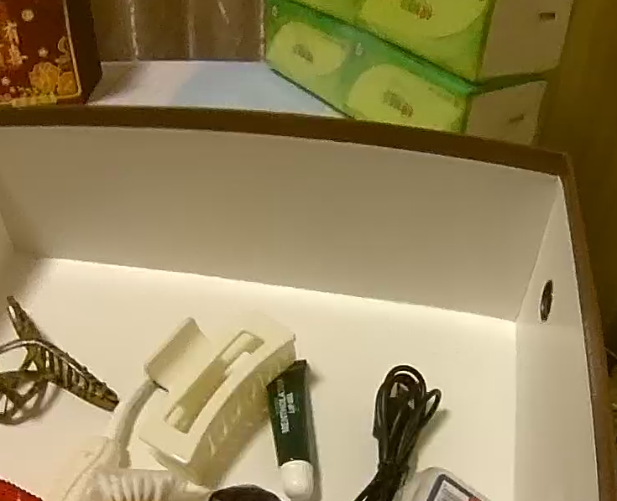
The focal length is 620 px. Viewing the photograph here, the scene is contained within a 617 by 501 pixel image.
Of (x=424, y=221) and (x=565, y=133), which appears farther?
(x=565, y=133)

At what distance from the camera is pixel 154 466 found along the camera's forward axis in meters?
0.280

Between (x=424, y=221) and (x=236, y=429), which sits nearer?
(x=236, y=429)

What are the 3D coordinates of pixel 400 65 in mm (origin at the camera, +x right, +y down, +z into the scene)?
(66, -140, 453)

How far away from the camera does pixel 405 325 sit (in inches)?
13.70

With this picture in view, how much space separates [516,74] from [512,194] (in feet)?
0.542

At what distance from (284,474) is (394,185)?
0.148m

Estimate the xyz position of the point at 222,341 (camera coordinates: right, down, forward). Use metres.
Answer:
(-0.041, 0.043, 0.299)

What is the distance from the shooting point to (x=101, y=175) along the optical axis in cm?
34.3

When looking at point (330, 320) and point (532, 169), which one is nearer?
point (532, 169)

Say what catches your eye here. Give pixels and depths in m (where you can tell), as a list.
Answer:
- red carton (34, 31): 0.511 m
- cream clip (215, 404): 0.274 m
- cable (391, 451)
- tortoiseshell clip (34, 375): 0.317 m

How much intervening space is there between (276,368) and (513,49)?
0.885ft

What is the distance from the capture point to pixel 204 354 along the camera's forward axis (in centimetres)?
29.4

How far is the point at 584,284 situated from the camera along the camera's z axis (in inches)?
8.79

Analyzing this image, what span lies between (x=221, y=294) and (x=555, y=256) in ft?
0.626

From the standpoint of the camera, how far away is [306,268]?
1.172 feet

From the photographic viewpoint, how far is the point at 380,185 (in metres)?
0.310

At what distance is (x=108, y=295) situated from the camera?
14.56 inches
